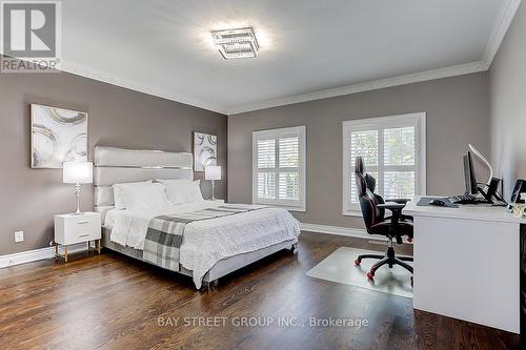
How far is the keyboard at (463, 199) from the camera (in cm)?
256.9
